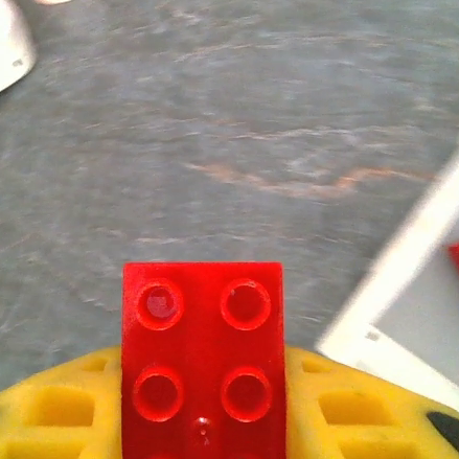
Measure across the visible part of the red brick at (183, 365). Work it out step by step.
Physical span ~ 3.0 cm
Opposite edges: (121, 365), (284, 365)
Apparent span = 284 - 121 = 163 px
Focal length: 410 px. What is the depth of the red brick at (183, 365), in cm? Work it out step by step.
Depth = focal length * physical span / apparent span = 410 * 3.0 / 163 = 7.5 cm
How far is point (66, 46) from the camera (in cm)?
30.9
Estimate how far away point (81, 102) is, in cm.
29.0
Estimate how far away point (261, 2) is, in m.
0.29
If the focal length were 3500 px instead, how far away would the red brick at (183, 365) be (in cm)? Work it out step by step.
Depth = focal length * physical span / apparent span = 3500 * 3.0 / 163 = 64.4 cm
